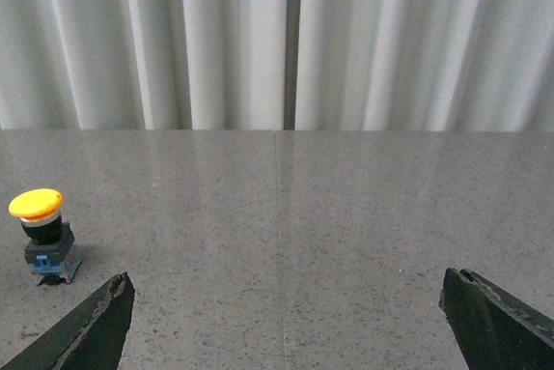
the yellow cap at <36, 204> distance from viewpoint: 294 millimeters
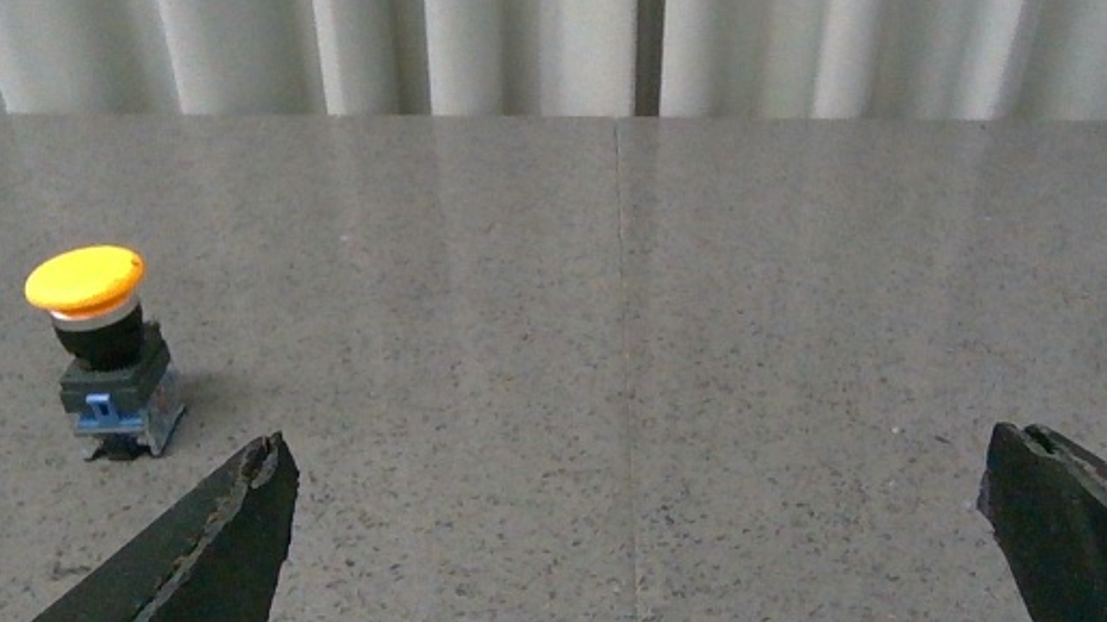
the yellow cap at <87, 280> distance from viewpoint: 295 millimeters
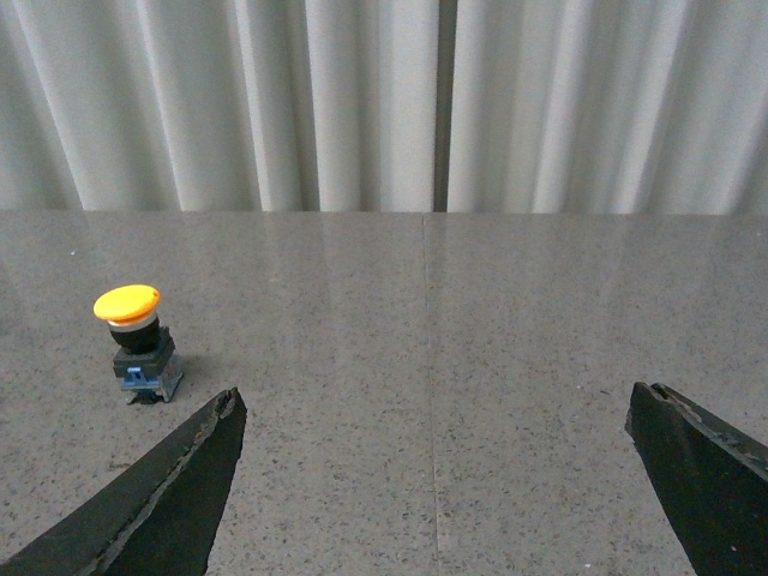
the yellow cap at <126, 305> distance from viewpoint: 293 millimeters
